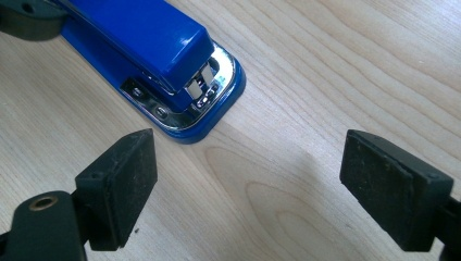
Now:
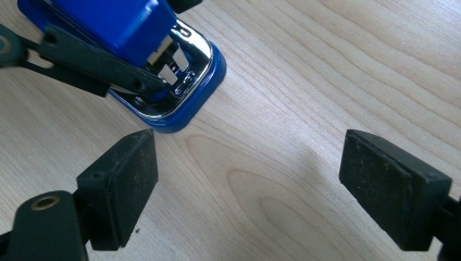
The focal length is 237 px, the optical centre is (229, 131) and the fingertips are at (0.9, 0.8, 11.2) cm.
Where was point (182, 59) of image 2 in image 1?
[208, 74]
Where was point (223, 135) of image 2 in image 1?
[241, 147]
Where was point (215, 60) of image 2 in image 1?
[237, 74]
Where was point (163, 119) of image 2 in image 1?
[184, 130]
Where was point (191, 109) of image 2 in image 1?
[211, 121]
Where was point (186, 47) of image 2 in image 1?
[210, 62]
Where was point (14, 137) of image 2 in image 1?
[33, 143]
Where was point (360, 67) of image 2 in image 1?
[377, 85]
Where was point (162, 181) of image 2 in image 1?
[179, 190]
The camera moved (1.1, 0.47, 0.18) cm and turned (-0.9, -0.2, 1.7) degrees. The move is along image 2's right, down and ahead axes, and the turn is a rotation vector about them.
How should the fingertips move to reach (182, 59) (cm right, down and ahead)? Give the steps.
In image 1: (208, 74)
Lens distortion: small
Without the rotation = (208, 74) rotated by (0.9, 0.2, -1.7) degrees = (207, 71)
Parallax in x = 207 - 182 = 25 px
Pixels from centre = 207 - 229 = -22 px
Depth = (focal length · move right - pixels from centre · move ahead) / parallax = (237 · 1.1 - (-22) · 0.18) / 25 = (260.7 - (-3.96)) / 25 = 264.66 / 25 = 10.6 cm
Right of the camera = (x - centre x) · depth / focal length = (182 - 229) · 10.6 / 237 = -2.1 cm
Down from the camera = (y - centre y) · depth / focal length = (59 - 131) · 10.6 / 237 = -3.2 cm
From the fingertips = (right, down, depth) - fingertips = (-2.1, -3.2, 10.6) - (0.9, 0.8, 11.2) = (-3.0, -4.0, -0.6) cm
Between the fingers? no
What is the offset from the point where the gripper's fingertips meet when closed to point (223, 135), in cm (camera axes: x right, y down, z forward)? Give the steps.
In image 1: (241, 147)
Lens distortion: small
Without the rotation = (241, 147) rotated by (0.9, 0.2, -1.7) degrees = (242, 143)
Parallax in x = 242 - 223 = 19 px
Pixels from centre = 242 - 229 = 13 px
Depth = (focal length · move right - pixels from centre · move ahead) / parallax = (237 · 1.1 - 13 · 0.18) / 19 = (260.7 - 2.34) / 19 = 258.36 / 19 = 13.6 cm
Right of the camera = (x - centre x) · depth / focal length = (223 - 229) · 13.6 / 237 = -0.3 cm
Down from the camera = (y - centre y) · depth / focal length = (135 - 131) · 13.6 / 237 = 0.2 cm
From the fingertips = (right, down, depth) - fingertips = (-0.3, 0.2, 13.6) - (0.9, 0.8, 11.2) = (-1.2, -0.6, 2.4) cm
Between the fingers? no
